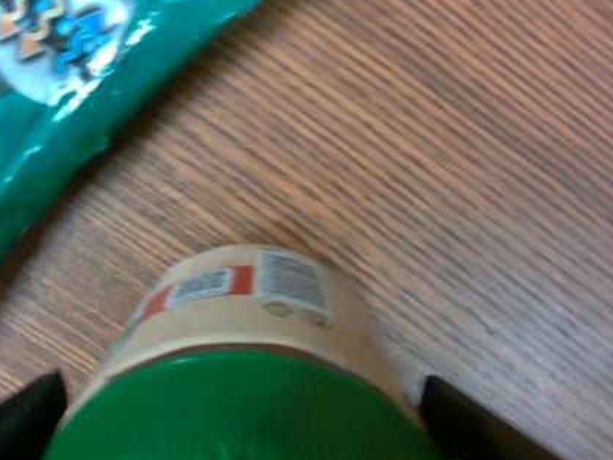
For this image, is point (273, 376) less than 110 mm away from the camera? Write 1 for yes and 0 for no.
1
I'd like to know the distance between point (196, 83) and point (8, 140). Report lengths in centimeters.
4.7
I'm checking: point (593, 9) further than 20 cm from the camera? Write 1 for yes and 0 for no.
0
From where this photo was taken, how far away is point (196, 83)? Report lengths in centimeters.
11.8
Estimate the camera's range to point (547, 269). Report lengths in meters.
0.137
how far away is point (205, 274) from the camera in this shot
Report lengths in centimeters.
10.7
